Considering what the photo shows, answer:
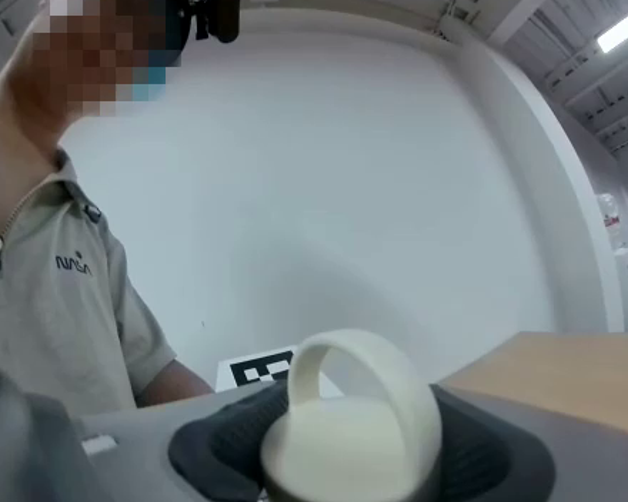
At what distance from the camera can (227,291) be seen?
22.64 inches

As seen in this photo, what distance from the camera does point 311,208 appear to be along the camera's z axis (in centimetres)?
66.3

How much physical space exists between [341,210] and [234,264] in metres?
0.354

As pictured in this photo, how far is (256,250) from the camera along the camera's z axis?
2.012 feet

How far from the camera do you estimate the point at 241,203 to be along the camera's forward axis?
0.645 metres

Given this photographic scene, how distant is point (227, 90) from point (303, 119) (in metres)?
0.340

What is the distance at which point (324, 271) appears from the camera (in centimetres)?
61.8

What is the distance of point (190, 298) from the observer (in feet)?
1.837

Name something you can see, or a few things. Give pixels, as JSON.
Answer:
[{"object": "lid", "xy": [350, 471]}]

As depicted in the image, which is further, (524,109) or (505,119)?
(505,119)

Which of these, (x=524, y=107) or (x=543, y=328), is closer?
(x=543, y=328)

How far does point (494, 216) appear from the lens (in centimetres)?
76.4

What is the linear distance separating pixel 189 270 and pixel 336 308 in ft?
1.399

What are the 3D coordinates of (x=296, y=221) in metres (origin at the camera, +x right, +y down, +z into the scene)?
(-0.053, -0.087, 0.648)

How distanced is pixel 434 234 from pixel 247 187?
0.642 meters

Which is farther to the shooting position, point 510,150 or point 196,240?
point 510,150

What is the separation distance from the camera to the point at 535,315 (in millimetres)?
666

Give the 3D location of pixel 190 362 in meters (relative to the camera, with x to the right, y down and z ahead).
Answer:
(-0.343, 0.288, 0.513)
